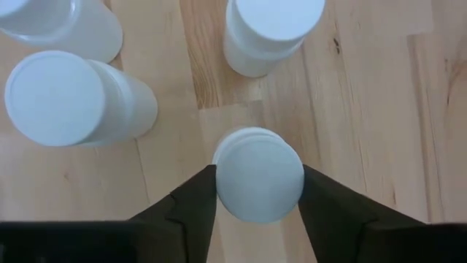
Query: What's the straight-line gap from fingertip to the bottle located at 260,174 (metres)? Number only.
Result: 0.012
